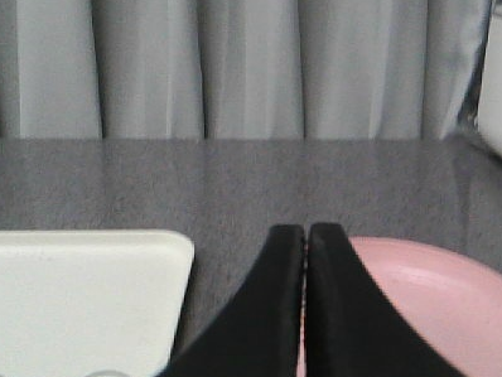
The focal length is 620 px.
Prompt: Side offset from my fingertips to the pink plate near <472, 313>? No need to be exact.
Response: Close to 0.11 meters to the right.

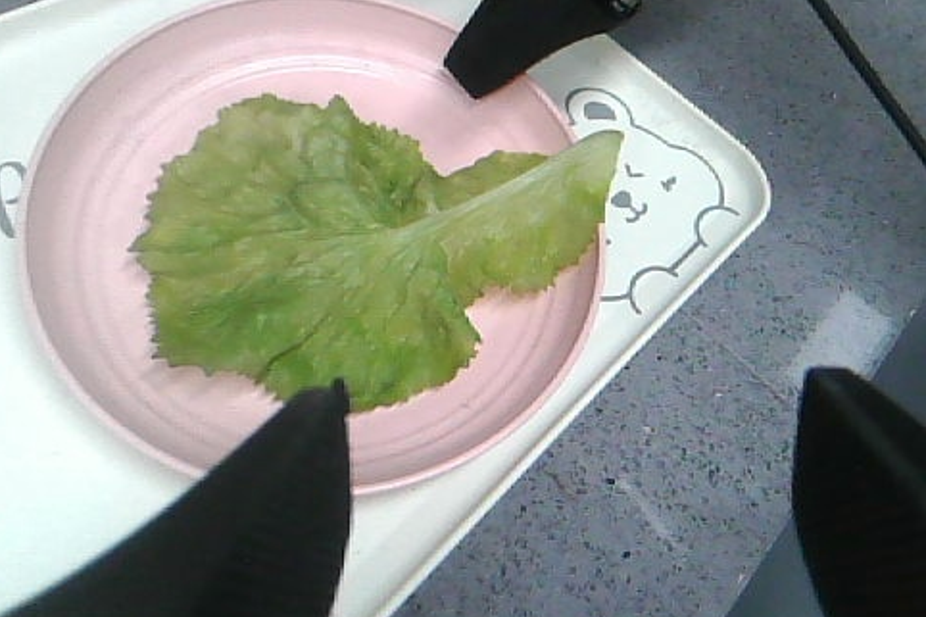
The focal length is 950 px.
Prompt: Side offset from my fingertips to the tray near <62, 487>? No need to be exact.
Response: Close to 0.15 meters to the left.

